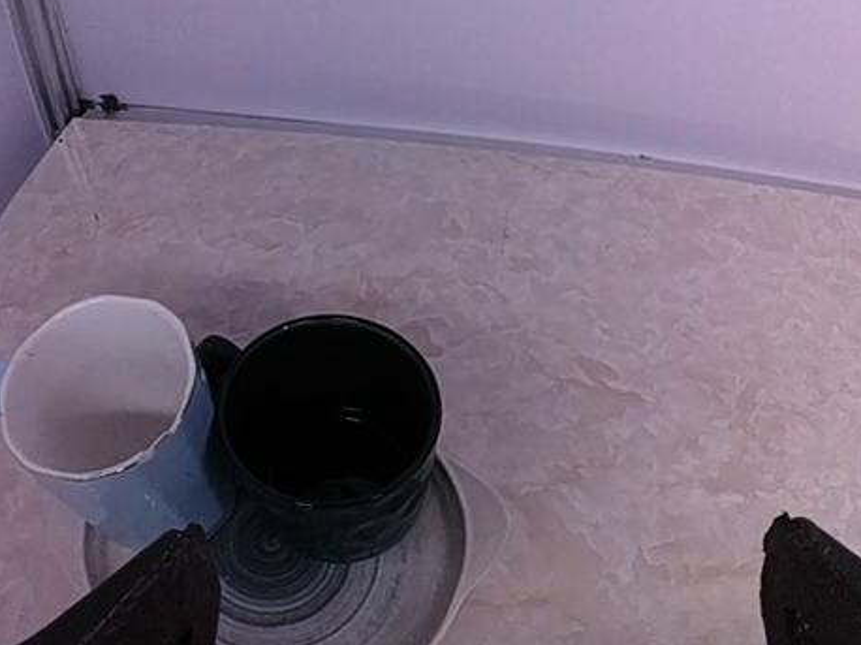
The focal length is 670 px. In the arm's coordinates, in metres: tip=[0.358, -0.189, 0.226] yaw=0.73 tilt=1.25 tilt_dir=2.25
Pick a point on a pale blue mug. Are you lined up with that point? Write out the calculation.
Pale blue mug: pixel (102, 420)
Where the gripper would land if lowered vertically: below the image
Error right in the image ≈ -0.149 m
Error up in the image ≈ 0.097 m
Image right, in the arm's axes = (cos(yaw), sin(yaw)) = (cos(0.73), sin(0.73)) = (0.745, 0.667)
Image up, in the arm's axes = (-sin(yaw), cos(yaw)) = (-0.667, 0.745)
Move = error right × image right + error up × image up = -0.149 × (0.745, 0.667) + 0.097 × (-0.667, 0.745) = (-0.176, -0.027) m
New position = tip + move = (0.358, -0.189) + (-0.176, -0.027) = (0.182, -0.216) m
Length of the move = √((-0.176)² + (-0.027)²) = 0.178 m
Lined up (within 0.02 m)? 0.178 ≥ 0.02, so no
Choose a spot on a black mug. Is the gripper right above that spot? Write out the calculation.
Black mug: pixel (329, 429)
Where the gripper would land if lowered vertically: below the image
Error right in the image ≈ -0.052 m
Error up in the image ≈ 0.127 m
Image right, in the arm's axes = (cos(yaw), sin(yaw)) = (cos(0.73), sin(0.73)) = (0.745, 0.667)
Image up, in the arm's axes = (-sin(yaw), cos(yaw)) = (-0.667, 0.745)
Move = error right × image right + error up × image up = -0.052 × (0.745, 0.667) + 0.127 × (-0.667, 0.745) = (-0.123, 0.060) m
New position = tip + move = (0.358, -0.189) + (-0.123, 0.060) = (0.235, -0.129) m
Length of the move = √((-0.123)² + 0.060²) = 0.137 m
Lined up (within 0.02 m)? 0.137 ≥ 0.02, so no
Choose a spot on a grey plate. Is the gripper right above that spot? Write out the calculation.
Grey plate: pixel (438, 550)
Where the gripper would land if lowered vertically: below the image
Error right in the image ≈ 0.004 m
Error up in the image ≈ 0.075 m
Image right, in the arm's axes = (cos(yaw), sin(yaw)) = (cos(0.73), sin(0.73)) = (0.745, 0.667)
Image up, in the arm's axes = (-sin(yaw), cos(yaw)) = (-0.667, 0.745)
Move = error right × image right + error up × image up = 0.004 × (0.745, 0.667) + 0.075 × (-0.667, 0.745) = (-0.047, 0.059) m
New position = tip + move = (0.358, -0.189) + (-0.047, 0.059) = (0.311, -0.130) m
Length of the move = √((-0.047)² + 0.059²) = 0.075 m
Lined up (within 0.02 m)? 0.075 ≥ 0.02, so no
